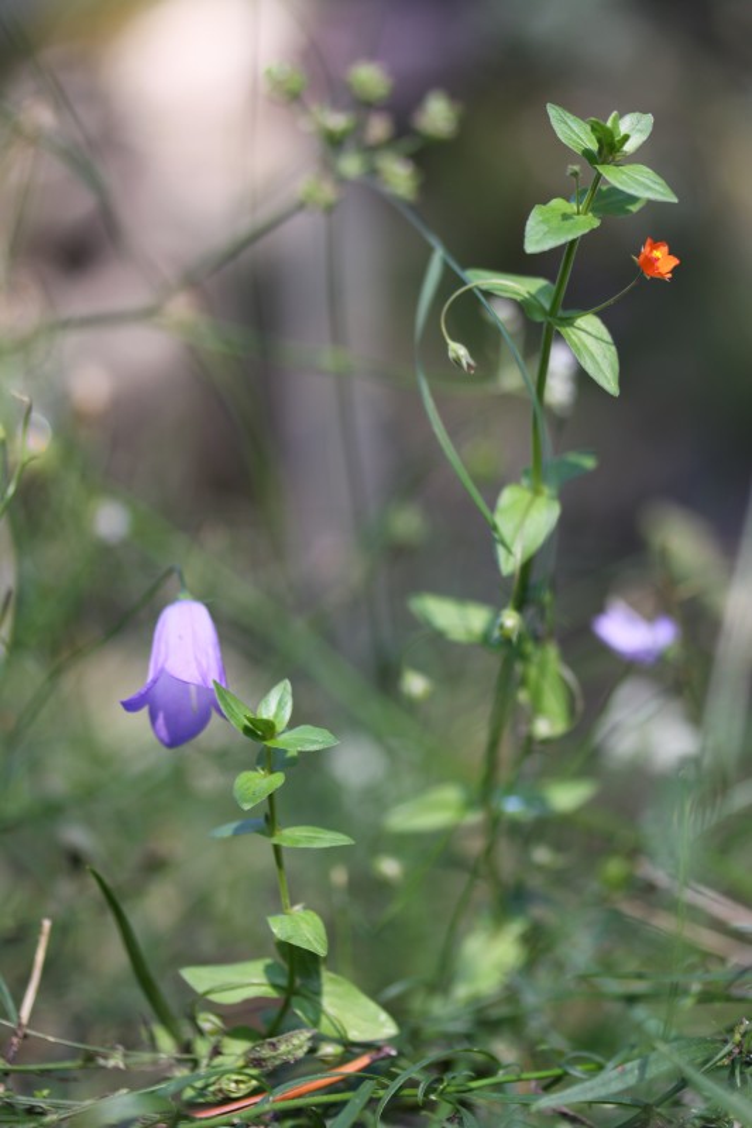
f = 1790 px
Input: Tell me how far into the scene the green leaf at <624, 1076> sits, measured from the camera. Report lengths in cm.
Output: 21.4
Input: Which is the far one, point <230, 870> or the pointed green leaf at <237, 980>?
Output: point <230, 870>
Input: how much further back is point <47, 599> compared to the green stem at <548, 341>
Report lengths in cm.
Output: 10.1
